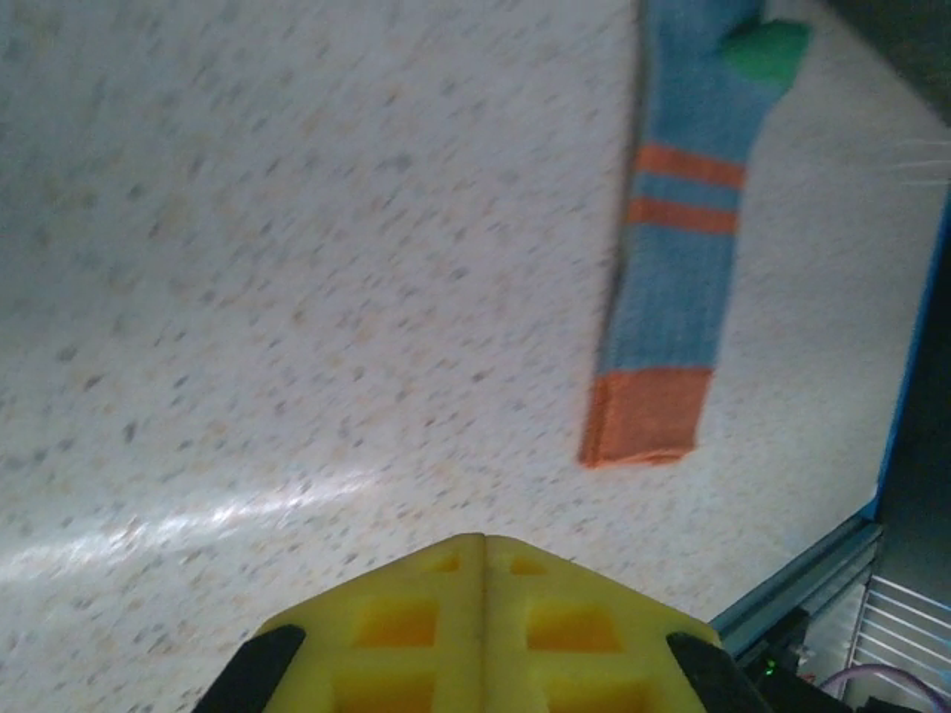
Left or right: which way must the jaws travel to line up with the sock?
From what I can see, right.

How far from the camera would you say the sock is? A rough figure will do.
Around 230 mm.

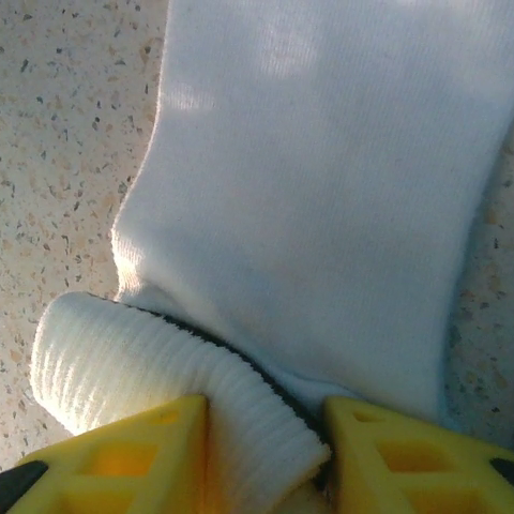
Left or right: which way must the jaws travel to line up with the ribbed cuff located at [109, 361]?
From what I can see, left.

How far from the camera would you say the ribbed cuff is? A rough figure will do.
Around 96 mm.

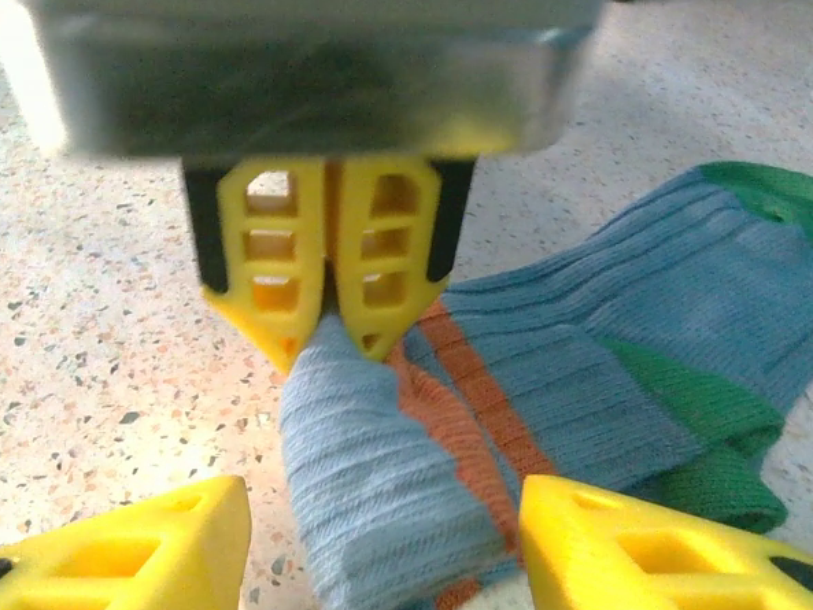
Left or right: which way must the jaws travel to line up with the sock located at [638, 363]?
From what I can see, right.

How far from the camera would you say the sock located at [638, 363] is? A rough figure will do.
Around 156 mm.

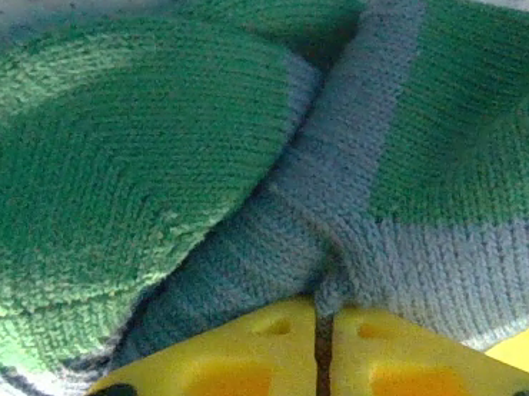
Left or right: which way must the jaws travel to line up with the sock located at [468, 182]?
From what I can see, right.

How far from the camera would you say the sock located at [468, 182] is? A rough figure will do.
Around 78 mm.

